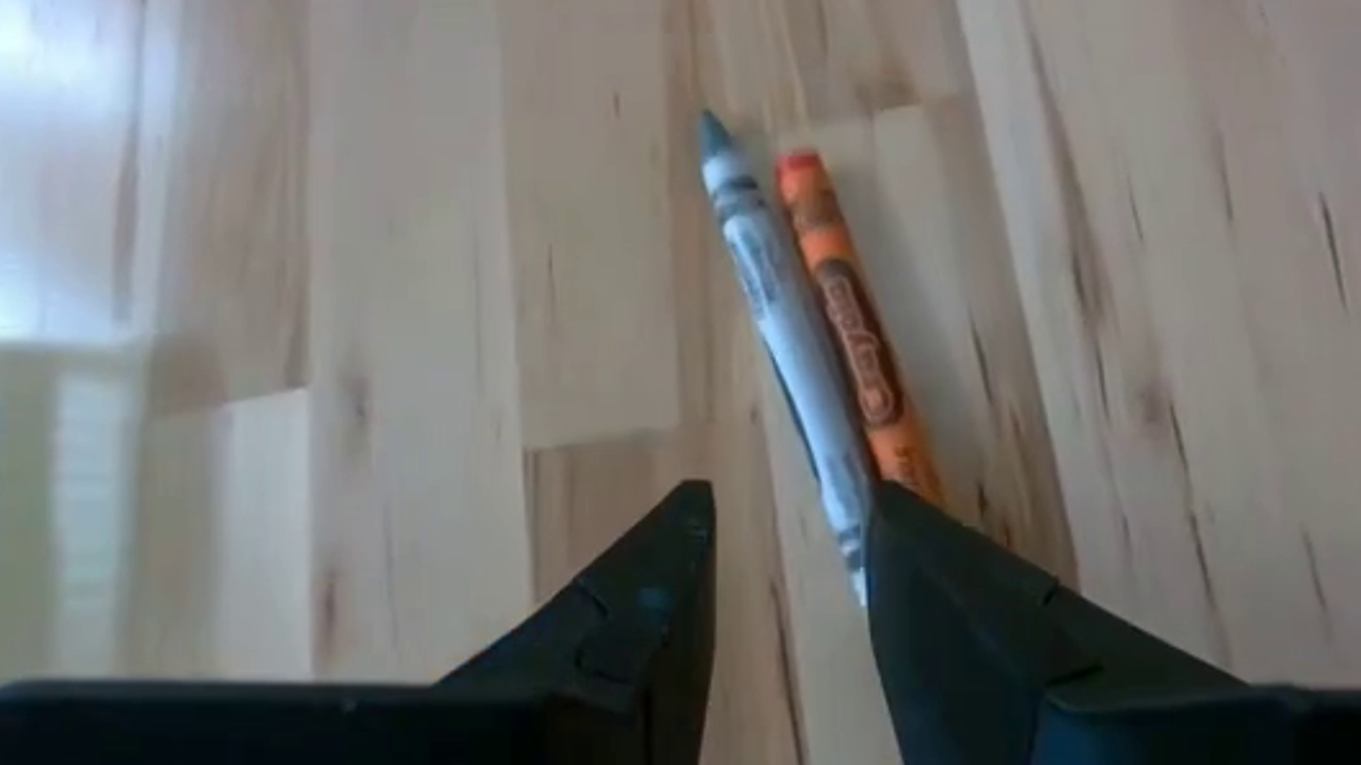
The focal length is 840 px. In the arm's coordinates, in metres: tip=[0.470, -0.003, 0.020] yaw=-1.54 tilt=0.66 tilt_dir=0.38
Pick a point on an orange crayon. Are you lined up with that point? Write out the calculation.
Orange crayon: pixel (897, 437)
Spot straight below the gripper: (825, 538)
Gap right in the image ≈ 0.012 m
Gap up in the image ≈ 0.015 m
Image right, in the arm's axes = (cos(yaw), sin(yaw)) = (cos(-1.54), sin(-1.54)) = (0.031, -1.000)
Image up, in the arm's axes = (-sin(yaw), cos(yaw)) = (1.000, 0.031)
Move = gap right · image right + gap up · image up = 0.012 · (0.031, -1.000) + 0.015 · (1.000, 0.031) = (0.015, -0.012) m
Target = tip + move = (0.470, -0.003) + (0.015, -0.012) = (0.485, -0.015) m
Length of the move = √(0.015² + (-0.012)²) = 0.019 m
Lined up (within 0.02 m)? 0.019 < 0.02, so yes
